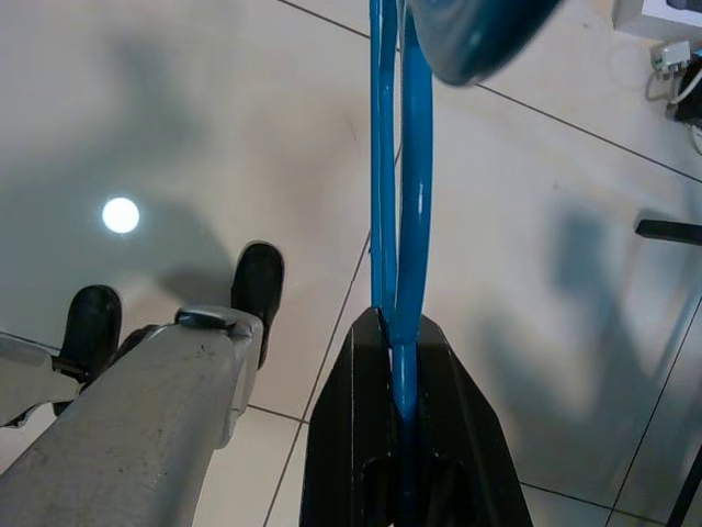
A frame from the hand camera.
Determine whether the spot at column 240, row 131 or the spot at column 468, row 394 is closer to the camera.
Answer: spot at column 468, row 394
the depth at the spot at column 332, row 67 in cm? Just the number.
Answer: 62.8
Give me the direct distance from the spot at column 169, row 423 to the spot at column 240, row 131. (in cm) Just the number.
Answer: 49.6
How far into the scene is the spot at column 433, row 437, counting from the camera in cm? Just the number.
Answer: 6.6
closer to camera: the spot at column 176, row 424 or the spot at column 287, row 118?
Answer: spot at column 176, row 424
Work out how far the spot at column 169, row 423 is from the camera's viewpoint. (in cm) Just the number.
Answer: 20.2
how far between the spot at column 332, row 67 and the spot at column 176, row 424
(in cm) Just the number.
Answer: 55.3
